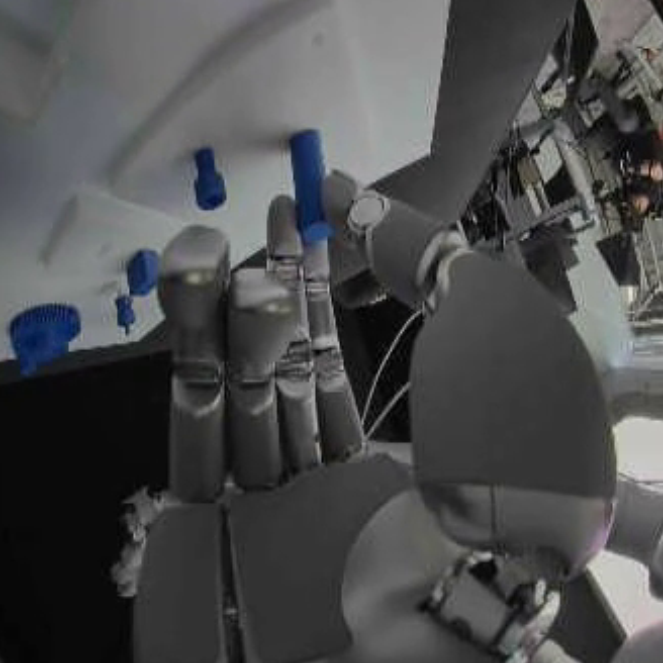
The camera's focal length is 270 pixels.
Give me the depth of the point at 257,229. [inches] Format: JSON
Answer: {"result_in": 8.5}
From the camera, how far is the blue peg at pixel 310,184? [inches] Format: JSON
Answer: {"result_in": 5.0}
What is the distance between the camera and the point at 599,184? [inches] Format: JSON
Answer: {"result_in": 54.6}
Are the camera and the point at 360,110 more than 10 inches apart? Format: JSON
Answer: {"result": false}
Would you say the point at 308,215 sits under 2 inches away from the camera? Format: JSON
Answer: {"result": false}
